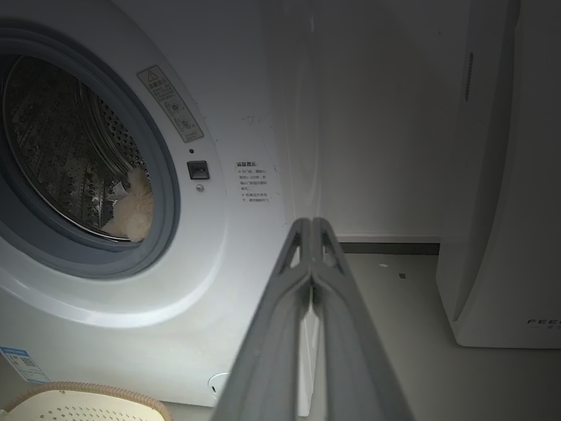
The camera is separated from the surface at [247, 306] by 421 mm.
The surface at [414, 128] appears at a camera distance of 762 mm.
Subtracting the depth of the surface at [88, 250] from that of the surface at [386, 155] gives 285 mm.
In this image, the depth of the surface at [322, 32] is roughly 715 mm.
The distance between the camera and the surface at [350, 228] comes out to 945 mm.
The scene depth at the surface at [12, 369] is 748 mm.
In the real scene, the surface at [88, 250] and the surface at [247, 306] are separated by 294 mm, point to point.
